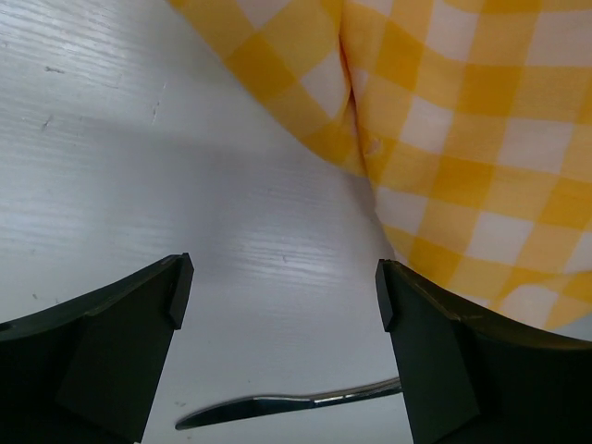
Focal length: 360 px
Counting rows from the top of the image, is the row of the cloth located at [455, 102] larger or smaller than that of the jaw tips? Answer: The row number is smaller for the cloth located at [455, 102].
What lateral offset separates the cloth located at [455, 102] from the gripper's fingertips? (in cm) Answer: 8.6 cm to the right to line up with the cloth located at [455, 102].
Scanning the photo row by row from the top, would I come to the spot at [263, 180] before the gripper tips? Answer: Yes.
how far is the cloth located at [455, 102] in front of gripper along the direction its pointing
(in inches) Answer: Approximately 3.2 in.
